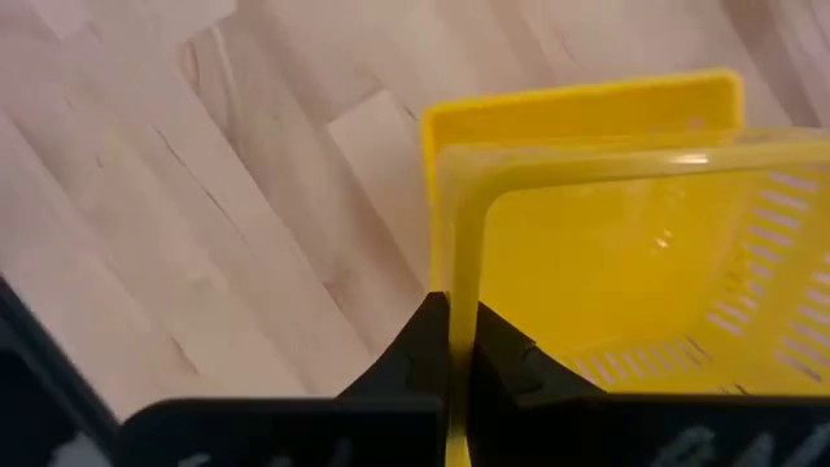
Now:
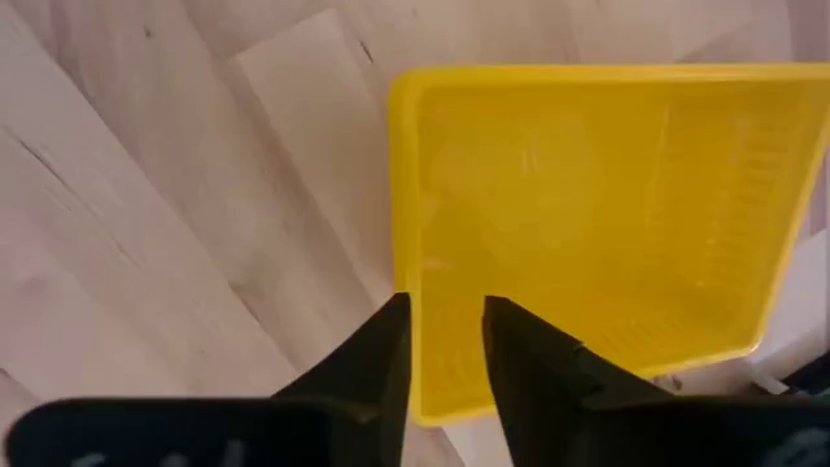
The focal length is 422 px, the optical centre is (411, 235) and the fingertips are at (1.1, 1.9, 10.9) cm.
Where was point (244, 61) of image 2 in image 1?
[331, 128]
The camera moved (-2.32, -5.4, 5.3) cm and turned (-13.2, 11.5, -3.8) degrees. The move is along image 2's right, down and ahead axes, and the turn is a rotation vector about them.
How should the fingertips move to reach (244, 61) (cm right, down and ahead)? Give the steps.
Match in image 1: (331, 128)
Lens distortion: small
With the camera's turn undone = (331, 128) rotated by (13.2, -11.5, 3.8) degrees = (238, -5)
Disparity in y = -5 - 61 = -66 px
Pixels from centre = -5 - 235 = -240 px
Depth = (focal length * move down - pixels from centre * move ahead) / disparity = (422 * (-5.4) - (-240) * 5.3) / (-66) = (-2278.8 - (-1272)) / (-66) = -1006.8 / (-66) = 15.3 cm
Right of the camera = (x - centre x) * depth / focal length = (244 - 411) * 15.3 / 422 = -6.1 cm
Down from the camera = (y - centre y) * depth / focal length = (61 - 235) * 15.3 / 422 = -6.3 cm
Offset = (right, down, depth) - fingertips = (-6.1, -6.3, 15.3) - (1.1, 1.9, 10.9) = (-7.2, -8.2, 4.4) cm
Between the fingers? no
